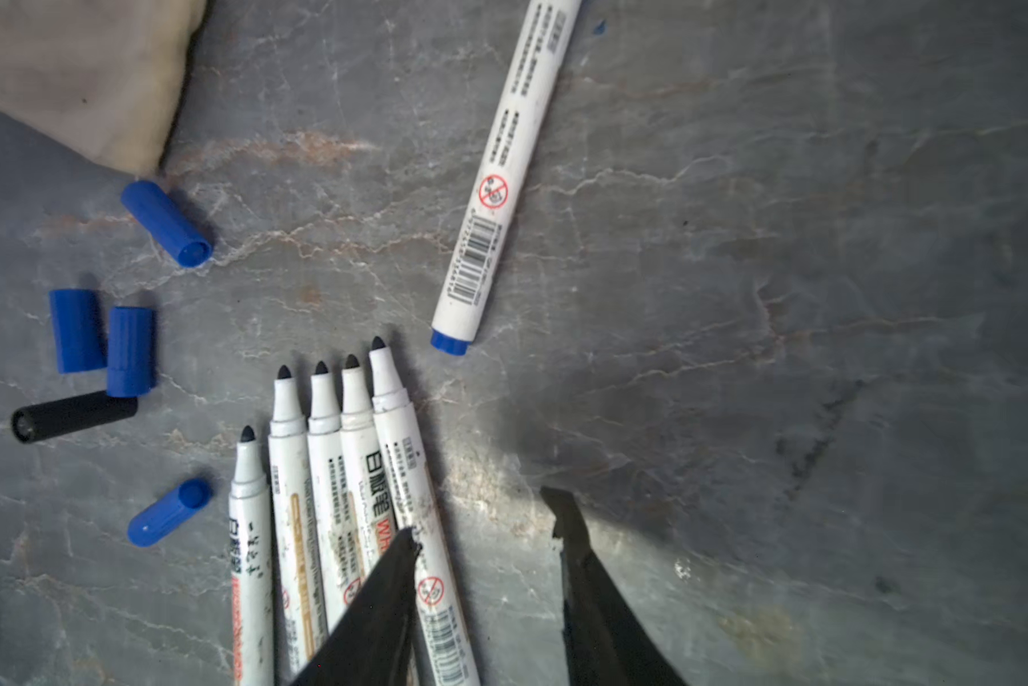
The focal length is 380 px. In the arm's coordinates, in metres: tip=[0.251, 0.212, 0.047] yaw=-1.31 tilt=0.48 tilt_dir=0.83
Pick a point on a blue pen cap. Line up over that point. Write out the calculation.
Blue pen cap: at (75, 308)
Where the gripper would land: (512, 484)
Gap right in the picture ≈ -0.189 m
Gap up in the picture ≈ 0.056 m
Picture right, in the arm's axes = (cos(yaw), sin(yaw)) = (cos(-1.31), sin(-1.31)) = (0.258, -0.966)
Picture up, in the arm's axes = (-sin(yaw), cos(yaw)) = (0.966, 0.258)
Move = gap right × picture right + gap up × picture up = -0.189 × (0.258, -0.966) + 0.056 × (0.966, 0.258) = (0.005, 0.197) m
Goal = tip + move = (0.251, 0.212) + (0.005, 0.197) = (0.256, 0.409) m
Distance to move = √(0.005² + 0.197²) = 0.197 m
Lined up already (within 0.02 m)? 0.197 ≥ 0.02, so no
